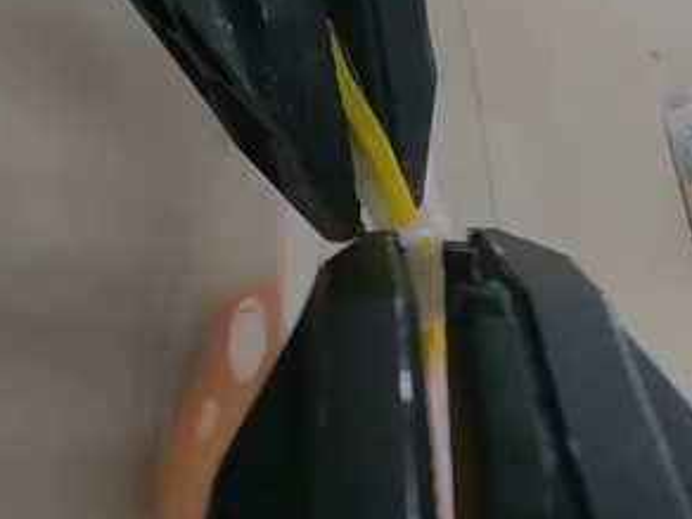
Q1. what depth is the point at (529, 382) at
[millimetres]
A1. 69mm

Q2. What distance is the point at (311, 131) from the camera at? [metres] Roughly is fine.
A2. 0.11m

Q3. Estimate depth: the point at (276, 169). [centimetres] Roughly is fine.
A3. 12cm

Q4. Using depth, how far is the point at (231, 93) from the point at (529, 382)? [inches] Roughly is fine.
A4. 2in

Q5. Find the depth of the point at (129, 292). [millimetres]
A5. 206mm

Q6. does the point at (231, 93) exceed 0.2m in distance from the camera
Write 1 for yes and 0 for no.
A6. 0

